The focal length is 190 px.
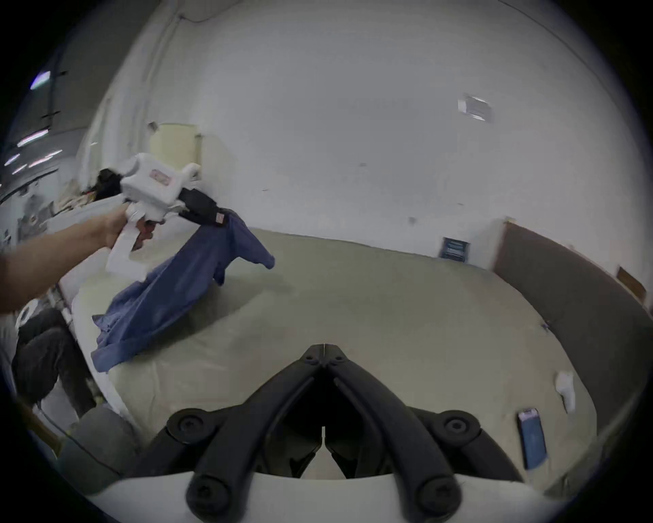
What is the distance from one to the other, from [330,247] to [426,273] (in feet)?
1.65

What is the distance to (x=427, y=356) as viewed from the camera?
0.37 m

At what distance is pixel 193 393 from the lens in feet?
0.79

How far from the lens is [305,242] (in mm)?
1063

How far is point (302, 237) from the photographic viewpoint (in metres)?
1.15

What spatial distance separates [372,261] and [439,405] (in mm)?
683

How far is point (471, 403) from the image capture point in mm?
241

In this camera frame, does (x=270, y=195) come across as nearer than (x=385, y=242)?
No

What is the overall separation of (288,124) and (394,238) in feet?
3.28

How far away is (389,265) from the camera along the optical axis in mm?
852

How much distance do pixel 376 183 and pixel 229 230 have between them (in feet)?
2.98

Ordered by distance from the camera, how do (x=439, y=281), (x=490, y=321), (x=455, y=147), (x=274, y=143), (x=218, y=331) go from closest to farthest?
(x=218, y=331) → (x=490, y=321) → (x=439, y=281) → (x=455, y=147) → (x=274, y=143)

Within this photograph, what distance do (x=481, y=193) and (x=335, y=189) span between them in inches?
35.24

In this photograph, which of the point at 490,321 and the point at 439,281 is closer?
the point at 490,321

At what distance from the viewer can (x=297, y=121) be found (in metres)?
1.02

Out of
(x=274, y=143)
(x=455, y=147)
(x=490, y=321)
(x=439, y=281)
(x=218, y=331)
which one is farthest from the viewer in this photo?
(x=274, y=143)

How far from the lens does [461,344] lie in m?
0.39

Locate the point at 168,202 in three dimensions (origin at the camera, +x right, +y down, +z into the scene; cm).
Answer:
(-26.9, -10.2, 24.8)

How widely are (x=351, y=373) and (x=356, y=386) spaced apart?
0.01 m

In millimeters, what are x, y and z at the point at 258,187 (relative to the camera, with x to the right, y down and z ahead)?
(-483, -529, 1259)

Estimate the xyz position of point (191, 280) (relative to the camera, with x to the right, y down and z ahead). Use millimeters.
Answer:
(-273, 38, 330)

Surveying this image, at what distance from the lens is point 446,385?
11.62 inches

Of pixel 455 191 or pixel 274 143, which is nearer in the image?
pixel 455 191
